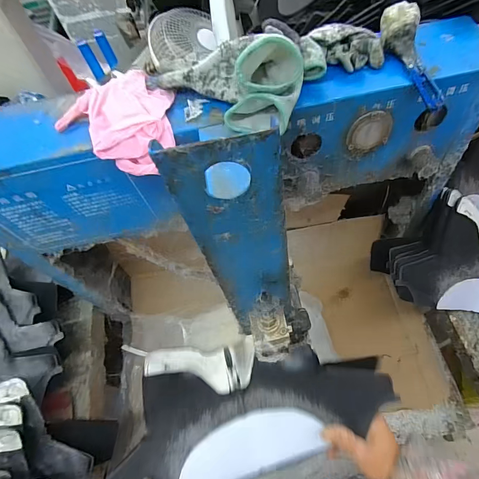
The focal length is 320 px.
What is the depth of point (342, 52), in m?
0.347
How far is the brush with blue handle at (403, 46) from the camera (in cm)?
35.7
